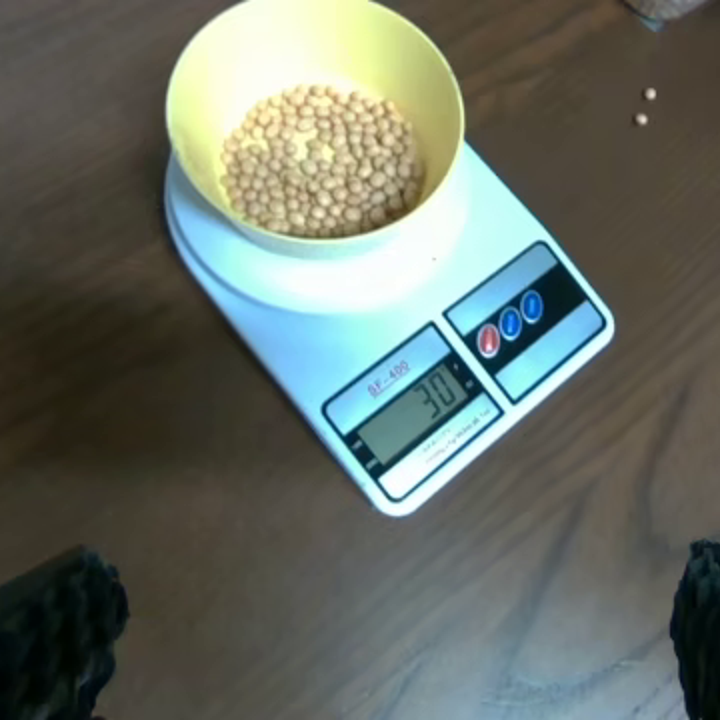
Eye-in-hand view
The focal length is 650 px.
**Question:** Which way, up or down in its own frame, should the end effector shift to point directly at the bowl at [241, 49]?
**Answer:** up

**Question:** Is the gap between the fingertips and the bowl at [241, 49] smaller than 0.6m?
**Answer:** yes

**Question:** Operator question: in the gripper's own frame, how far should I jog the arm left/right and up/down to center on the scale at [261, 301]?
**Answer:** left by 6.5cm, then down by 3.2cm

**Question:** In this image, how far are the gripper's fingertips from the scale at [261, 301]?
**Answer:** 21.6cm

